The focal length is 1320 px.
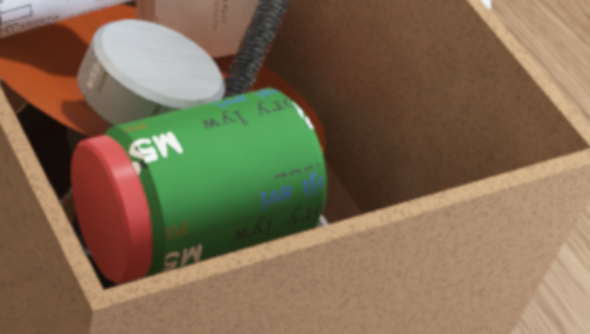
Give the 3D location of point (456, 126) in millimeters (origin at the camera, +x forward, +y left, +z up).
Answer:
(822, -98, 25)

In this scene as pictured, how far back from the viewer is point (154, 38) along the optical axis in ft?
2.61

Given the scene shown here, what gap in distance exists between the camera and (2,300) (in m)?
0.73

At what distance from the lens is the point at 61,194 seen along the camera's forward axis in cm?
89.3

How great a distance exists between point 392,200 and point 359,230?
264 mm

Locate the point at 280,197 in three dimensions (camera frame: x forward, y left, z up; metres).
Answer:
(0.704, 0.008, -0.016)

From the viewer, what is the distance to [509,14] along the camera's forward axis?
1.14 m

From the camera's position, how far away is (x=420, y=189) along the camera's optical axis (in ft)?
2.87

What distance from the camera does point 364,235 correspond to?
2.141 ft

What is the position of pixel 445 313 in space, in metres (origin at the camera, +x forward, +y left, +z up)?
(0.769, -0.086, -0.084)

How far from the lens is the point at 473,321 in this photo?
2.616 feet

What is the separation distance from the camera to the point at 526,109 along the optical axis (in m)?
0.76

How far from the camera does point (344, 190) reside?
96.0 centimetres
